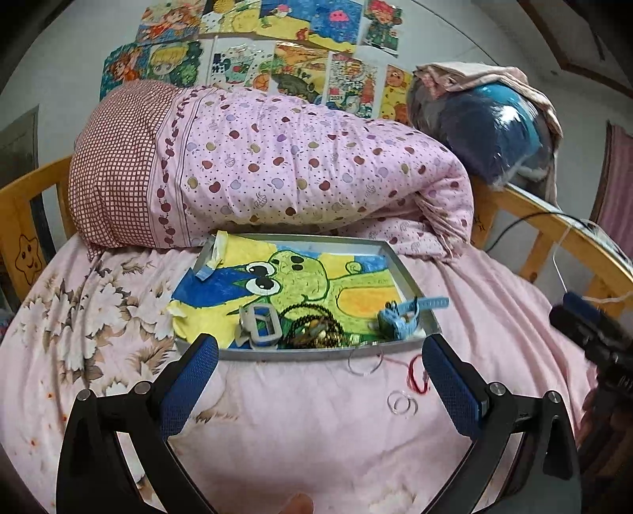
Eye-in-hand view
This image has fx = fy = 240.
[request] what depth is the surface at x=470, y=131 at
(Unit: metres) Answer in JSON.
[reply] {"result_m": 0.447}
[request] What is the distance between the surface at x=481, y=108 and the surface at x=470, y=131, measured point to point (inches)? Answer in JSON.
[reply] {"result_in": 2.9}
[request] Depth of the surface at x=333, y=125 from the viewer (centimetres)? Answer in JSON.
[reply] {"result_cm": 44.6}
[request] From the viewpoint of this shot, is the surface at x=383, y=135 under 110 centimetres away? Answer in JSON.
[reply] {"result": true}
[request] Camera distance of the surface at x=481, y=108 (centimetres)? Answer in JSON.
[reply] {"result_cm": 40.3}
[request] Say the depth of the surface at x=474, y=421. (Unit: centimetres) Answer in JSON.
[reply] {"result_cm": 5.5}
